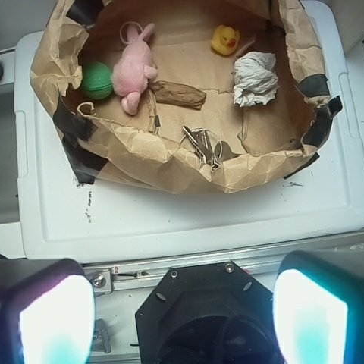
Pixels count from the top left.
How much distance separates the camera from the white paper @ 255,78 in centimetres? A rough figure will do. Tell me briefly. The camera is 26 centimeters from the white paper @ 255,78.
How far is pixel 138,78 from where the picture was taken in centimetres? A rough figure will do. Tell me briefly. It's roughly 27 centimeters from the lens.
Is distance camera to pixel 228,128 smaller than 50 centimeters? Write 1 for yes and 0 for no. 1
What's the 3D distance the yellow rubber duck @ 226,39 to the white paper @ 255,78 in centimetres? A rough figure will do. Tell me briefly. About 7 centimeters.
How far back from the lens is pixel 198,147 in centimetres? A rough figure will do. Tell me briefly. Maybe 29 centimeters.
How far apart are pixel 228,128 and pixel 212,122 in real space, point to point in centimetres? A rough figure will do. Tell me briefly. Best guess: 2 centimeters.
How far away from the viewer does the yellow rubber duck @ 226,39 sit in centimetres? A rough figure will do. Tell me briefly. The yellow rubber duck @ 226,39 sits about 29 centimeters away.
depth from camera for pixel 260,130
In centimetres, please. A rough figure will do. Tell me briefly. 29 centimeters.
